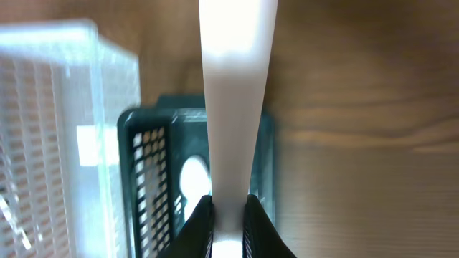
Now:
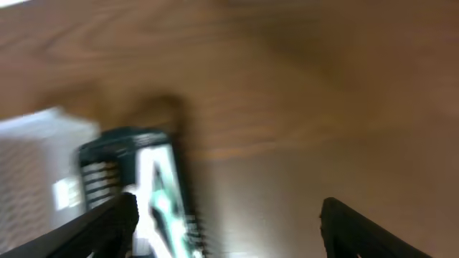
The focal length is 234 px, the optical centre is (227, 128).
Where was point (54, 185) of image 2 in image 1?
[76, 132]
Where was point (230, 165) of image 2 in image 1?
[323, 155]
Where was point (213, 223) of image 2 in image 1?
[281, 222]
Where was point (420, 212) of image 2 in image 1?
out of view
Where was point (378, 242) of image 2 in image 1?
on the gripper
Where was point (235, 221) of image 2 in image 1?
[311, 227]
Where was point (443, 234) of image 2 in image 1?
out of view
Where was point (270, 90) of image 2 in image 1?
[411, 62]
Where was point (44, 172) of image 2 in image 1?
[64, 113]
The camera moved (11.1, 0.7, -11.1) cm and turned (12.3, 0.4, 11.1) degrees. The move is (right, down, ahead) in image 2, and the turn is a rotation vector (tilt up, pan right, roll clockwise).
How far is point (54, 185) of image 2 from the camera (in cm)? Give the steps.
Match in image 1: (76, 132)
Lens distortion: small
Corrected for the turn = (76, 132) rotated by (-12.3, -0.4, -11.1) degrees = (76, 214)
Disparity in y = 214 - 185 = 29 px
Pixels from centre = 214 - 128 = 86 px
Depth = (focal length * move down - pixels from centre * move ahead) / disparity = (234 * 0.7 - 86 * (-11.1)) / 29 = (163.8 - (-954.6)) / 29 = 1118.4 / 29 = 38.6 cm
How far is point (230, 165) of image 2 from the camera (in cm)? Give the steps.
Match in image 1: (323, 155)
Lens distortion: small
Corrected for the turn = (323, 155) rotated by (-12.3, -0.4, -11.1) degrees = (333, 187)
Disparity in x = 333 - 230 = 103 px
Pixels from centre = 333 - 227 = 106 px
Depth = (focal length * move right - pixels from centre * move ahead) / disparity = (234 * 11.1 - 106 * (-11.1)) / 103 = (2597.4 - (-1176.6)) / 103 = 3774 / 103 = 36.6 cm
